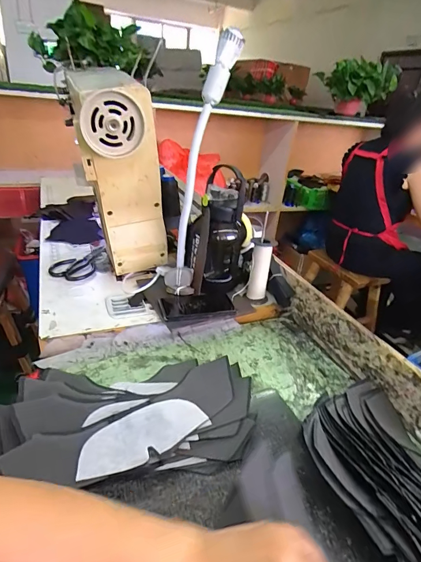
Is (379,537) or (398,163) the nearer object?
(379,537)

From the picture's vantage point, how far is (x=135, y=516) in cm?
29.0

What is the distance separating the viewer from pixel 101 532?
273 millimetres

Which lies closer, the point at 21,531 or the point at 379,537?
the point at 21,531

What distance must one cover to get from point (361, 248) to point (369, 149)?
0.479 meters

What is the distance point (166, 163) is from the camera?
6.405 feet

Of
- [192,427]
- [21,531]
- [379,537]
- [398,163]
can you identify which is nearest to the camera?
[21,531]

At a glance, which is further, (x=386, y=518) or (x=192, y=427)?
(x=192, y=427)

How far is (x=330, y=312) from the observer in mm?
703

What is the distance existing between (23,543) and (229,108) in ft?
6.680

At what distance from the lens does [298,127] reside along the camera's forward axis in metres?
2.164

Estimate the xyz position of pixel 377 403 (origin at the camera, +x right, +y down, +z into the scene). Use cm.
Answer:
(27.5, 20.1, 57.6)

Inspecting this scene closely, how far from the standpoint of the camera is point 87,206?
4.290 feet

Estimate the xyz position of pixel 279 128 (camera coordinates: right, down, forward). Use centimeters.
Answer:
(43.3, -95.8, 219.6)

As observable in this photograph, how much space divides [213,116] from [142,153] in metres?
1.412

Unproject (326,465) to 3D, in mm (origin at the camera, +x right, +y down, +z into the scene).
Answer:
(137, 217, 411)

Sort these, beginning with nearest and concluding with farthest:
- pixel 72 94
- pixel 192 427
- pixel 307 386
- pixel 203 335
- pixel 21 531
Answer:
1. pixel 21 531
2. pixel 192 427
3. pixel 307 386
4. pixel 203 335
5. pixel 72 94

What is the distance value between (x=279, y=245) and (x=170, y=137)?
1.046 meters

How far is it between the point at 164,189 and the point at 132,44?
1.432 m

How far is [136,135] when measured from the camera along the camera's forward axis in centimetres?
66.2

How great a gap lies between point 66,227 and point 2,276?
493 millimetres

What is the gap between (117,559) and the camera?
271mm

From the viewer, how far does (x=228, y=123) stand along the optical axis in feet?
6.682
